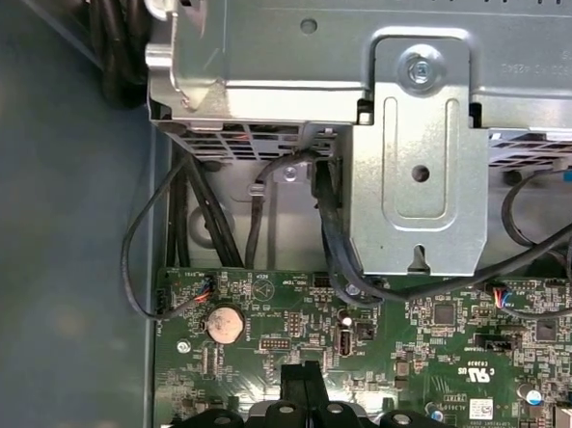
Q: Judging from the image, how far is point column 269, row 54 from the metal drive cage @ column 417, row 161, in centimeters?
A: about 6.4 centimeters
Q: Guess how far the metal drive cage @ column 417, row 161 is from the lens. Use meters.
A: about 0.135 meters
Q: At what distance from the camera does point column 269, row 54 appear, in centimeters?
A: about 13.6 centimeters
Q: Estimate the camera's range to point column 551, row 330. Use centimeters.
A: about 21.4 centimeters
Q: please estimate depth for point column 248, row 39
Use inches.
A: about 5.3 inches
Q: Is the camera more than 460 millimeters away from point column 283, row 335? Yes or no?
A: no
